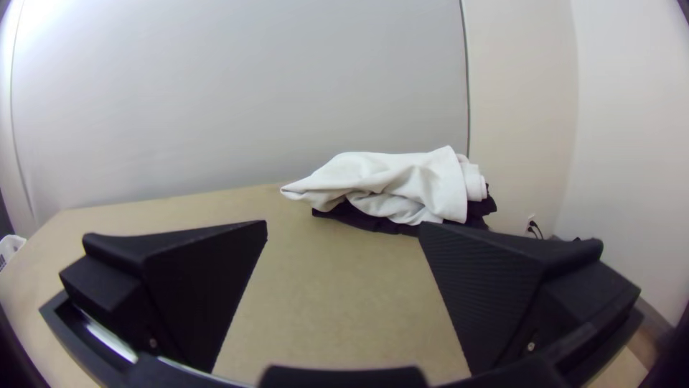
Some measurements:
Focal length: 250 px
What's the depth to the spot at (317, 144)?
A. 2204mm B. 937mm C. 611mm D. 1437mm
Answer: C
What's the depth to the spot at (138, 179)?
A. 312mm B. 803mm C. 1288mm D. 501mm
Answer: D
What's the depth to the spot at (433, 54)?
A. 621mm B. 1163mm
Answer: A
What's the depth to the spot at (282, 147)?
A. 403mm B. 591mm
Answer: B
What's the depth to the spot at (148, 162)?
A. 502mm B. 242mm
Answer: A
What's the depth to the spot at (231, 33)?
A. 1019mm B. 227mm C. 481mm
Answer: C
